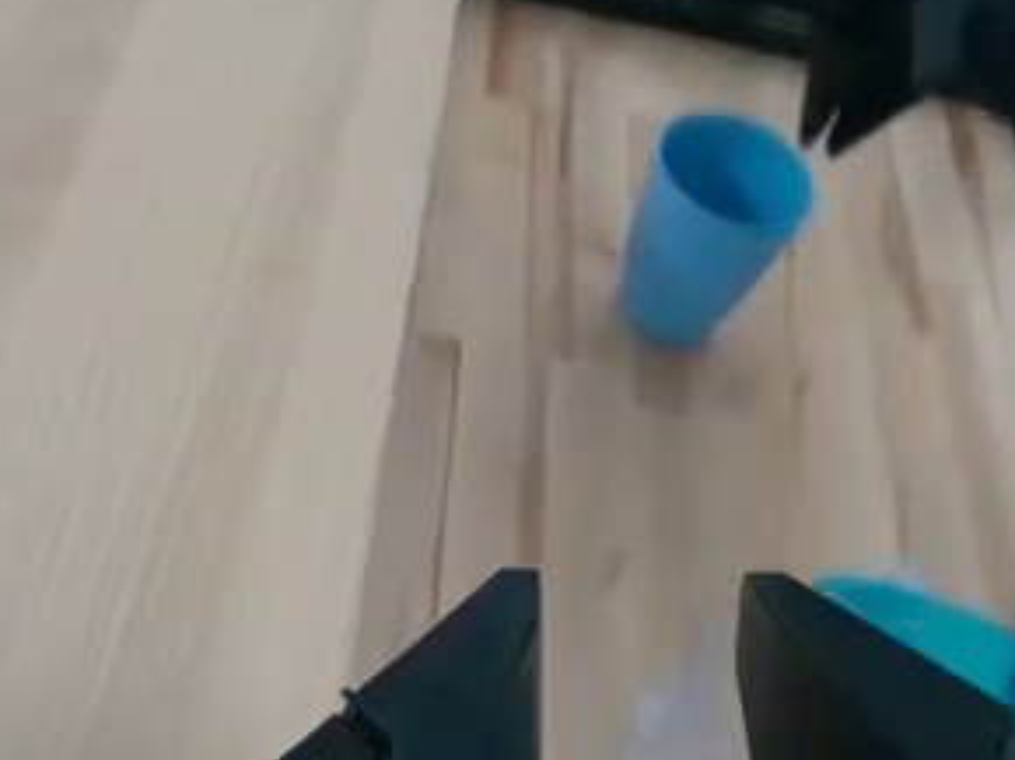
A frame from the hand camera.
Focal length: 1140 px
**Can you estimate how wide the blue cup at (715, 229) actually is? (in centimeters)**
7.2 centimeters.

**the depth at the blue cup at (715, 229)? (in centimeters)**
51.1 centimeters.

**Estimate the physical length of the blue cup at (715, 229) from the picture. (in centimeters)**
11.8 centimeters.

